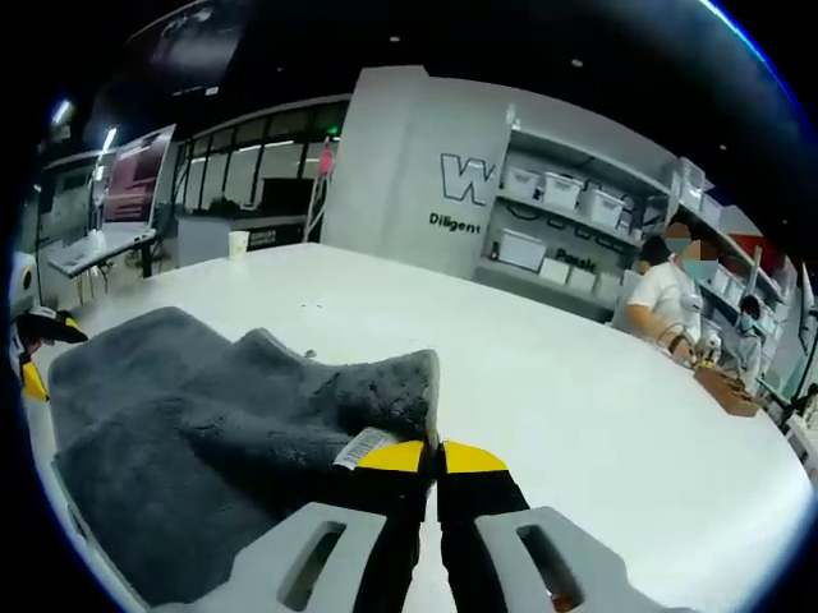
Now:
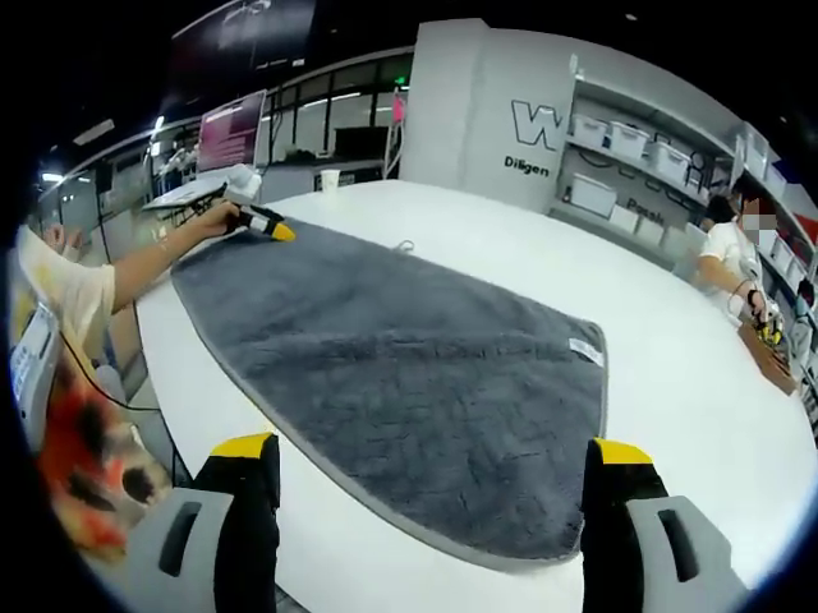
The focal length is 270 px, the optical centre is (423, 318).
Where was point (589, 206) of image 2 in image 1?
[518, 261]
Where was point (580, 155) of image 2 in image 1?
[508, 208]
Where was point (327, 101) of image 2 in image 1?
[260, 147]
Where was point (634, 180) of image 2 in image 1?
[564, 230]
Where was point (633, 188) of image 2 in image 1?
[562, 238]
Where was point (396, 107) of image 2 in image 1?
[324, 159]
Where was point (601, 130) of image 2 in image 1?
[532, 182]
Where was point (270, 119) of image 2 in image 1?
[204, 160]
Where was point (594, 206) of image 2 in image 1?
[523, 261]
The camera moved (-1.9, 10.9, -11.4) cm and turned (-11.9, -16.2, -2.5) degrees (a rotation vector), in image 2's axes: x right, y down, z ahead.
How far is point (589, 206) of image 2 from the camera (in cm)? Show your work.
Match in image 1: (518, 261)
Lens distortion: too large to triangulate
Estimated depth ≈ 178.6 cm
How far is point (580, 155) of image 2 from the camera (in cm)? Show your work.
Match in image 1: (508, 208)
Lens distortion: too large to triangulate
Estimated depth ≈ 185.3 cm
